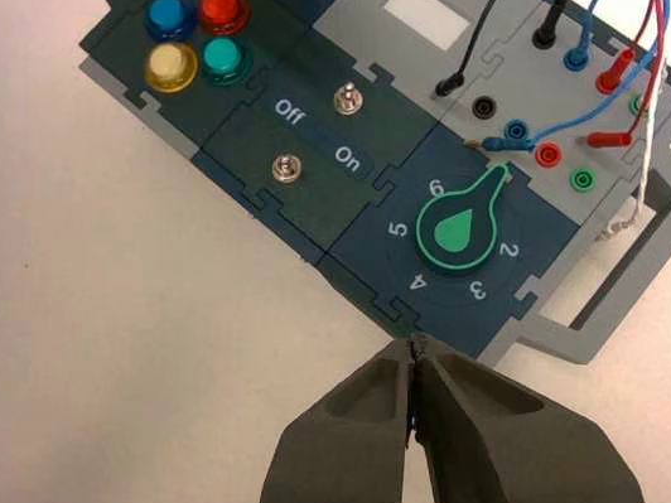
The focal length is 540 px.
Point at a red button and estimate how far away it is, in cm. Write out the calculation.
Pixel: (222, 4)
Edge pixels: (199, 11), (249, 11)
Size in pixels = 249 - 199 = 50 px
Physical size ≈ 2.9 cm
Depth = focal length × physical size / size in pixels = 540 × 2.9 / 50 = 31.3 cm
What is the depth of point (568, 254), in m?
0.290
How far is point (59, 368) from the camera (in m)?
0.382
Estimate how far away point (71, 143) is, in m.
0.410
